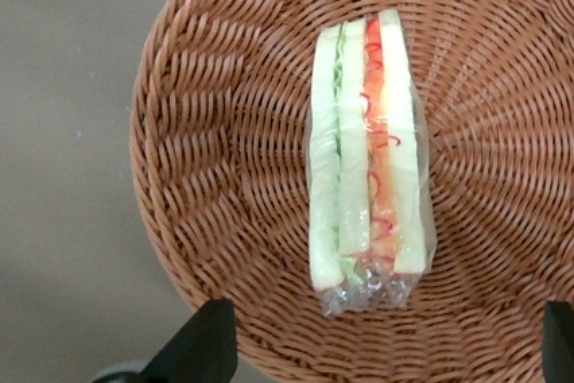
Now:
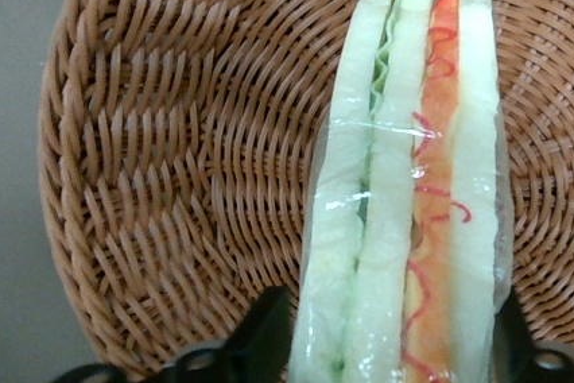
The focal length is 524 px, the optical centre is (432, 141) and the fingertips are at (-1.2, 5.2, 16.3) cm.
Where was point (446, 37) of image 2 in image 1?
[376, 47]
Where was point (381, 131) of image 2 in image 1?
[343, 107]
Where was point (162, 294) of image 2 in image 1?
[221, 257]
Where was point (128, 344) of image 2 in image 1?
[205, 290]
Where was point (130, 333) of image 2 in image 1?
[205, 283]
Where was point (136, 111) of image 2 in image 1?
[187, 134]
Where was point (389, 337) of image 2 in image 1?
[361, 208]
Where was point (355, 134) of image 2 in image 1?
[327, 111]
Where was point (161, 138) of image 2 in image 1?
[205, 151]
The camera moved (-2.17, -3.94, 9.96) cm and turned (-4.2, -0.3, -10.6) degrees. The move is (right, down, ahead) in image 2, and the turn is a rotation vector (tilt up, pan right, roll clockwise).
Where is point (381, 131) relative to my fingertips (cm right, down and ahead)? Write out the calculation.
Match in image 1: (343, 107)
Lens distortion: small
With the camera's turn undone = (343, 107) rotated by (4.2, 0.3, 10.6) degrees = (356, 53)
Parallax in y = 53 - 131 = -78 px
Pixels from centre = 53 - 141 = -88 px
Depth = (focal length · move down - pixels from centre · move ahead) / parallax = (524 · (-3.94) - (-88) · 9.96) / (-78) = (-2064.56 - (-876.48)) / (-78) = -1188.08 / (-78) = 15.2 cm
Right of the camera = (x - centre x) · depth / focal length = (381 - 432) · 15.2 / 524 = -1.5 cm
Down from the camera = (y - centre y) · depth / focal length = (131 - 141) · 15.2 / 524 = -0.3 cm
From the fingertips = (right, down, depth) - fingertips = (-1.5, -0.3, 15.2) - (-1.2, 5.2, 16.3) = (-0.3, -5.5, -1.1) cm
Is that point where the fingertips would close? no
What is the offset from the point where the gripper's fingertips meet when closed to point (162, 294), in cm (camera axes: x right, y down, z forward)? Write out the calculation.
Match in image 1: (221, 257)
Lens distortion: small
With the camera's turn undone = (221, 257) rotated by (4.2, 0.3, 10.6) degrees = (212, 178)
Parallax in y = 178 - 294 = -116 px
Pixels from centre = 178 - 141 = 37 px
Depth = (focal length · move down - pixels from centre · move ahead) / parallax = (524 · (-3.94) - 37 · 9.96) / (-116) = (-2064.56 - 368.52) / (-116) = -2433.08 / (-116) = 21.0 cm
Right of the camera = (x - centre x) · depth / focal length = (162 - 432) · 21.0 / 524 = -10.8 cm
Down from the camera = (y - centre y) · depth / focal length = (294 - 141) · 21.0 / 524 = 6.1 cm
From the fingertips = (right, down, depth) - fingertips = (-10.8, 6.1, 21.0) - (-1.2, 5.2, 16.3) = (-9.6, 0.9, 4.7) cm
Is that point where the fingertips would close? no
